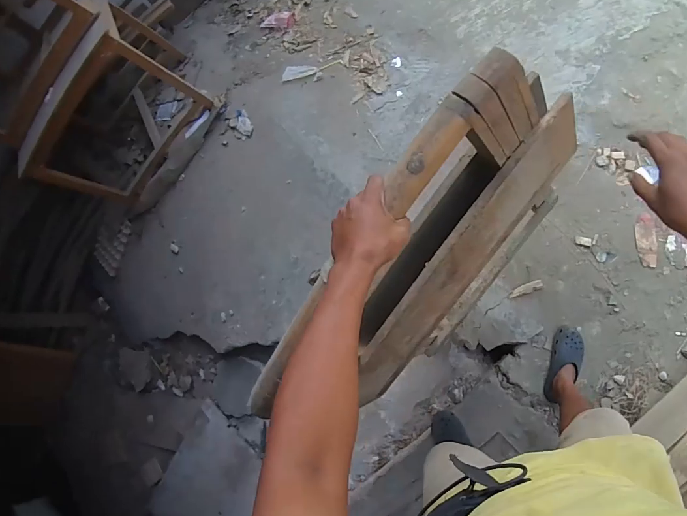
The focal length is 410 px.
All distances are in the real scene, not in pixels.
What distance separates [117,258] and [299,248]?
3.831 ft

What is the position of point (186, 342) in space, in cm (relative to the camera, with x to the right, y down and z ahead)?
(-80.0, 38.7, 189.6)

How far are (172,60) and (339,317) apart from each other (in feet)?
7.568

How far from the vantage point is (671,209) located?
30.2 cm

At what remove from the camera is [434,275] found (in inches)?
26.77

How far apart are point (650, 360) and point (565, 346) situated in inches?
13.05

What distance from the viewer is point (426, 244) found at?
66.6 cm

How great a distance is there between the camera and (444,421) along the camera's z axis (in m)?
1.206

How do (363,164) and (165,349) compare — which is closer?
(363,164)

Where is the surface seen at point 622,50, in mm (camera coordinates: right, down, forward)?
(1007, -863, 1157)

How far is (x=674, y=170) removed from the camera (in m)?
0.300

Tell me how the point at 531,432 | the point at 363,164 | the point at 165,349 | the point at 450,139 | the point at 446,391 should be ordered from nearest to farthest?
the point at 450,139, the point at 531,432, the point at 446,391, the point at 363,164, the point at 165,349

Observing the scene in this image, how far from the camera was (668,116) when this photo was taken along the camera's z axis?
1078 mm

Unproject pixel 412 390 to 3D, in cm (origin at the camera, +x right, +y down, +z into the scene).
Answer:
(22.5, 44.9, 131.9)

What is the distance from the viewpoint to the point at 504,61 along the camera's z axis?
0.432 metres

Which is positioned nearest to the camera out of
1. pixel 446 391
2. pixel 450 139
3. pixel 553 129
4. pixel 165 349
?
pixel 450 139

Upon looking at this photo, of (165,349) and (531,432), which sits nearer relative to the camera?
(531,432)

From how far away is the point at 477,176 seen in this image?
63.2 centimetres

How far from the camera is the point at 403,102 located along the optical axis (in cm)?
151.8

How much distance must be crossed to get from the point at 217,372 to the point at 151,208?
0.872 metres

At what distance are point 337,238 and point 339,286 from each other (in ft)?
0.292

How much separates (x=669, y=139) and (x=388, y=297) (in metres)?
0.504

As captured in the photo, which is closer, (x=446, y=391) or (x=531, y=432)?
(x=531, y=432)
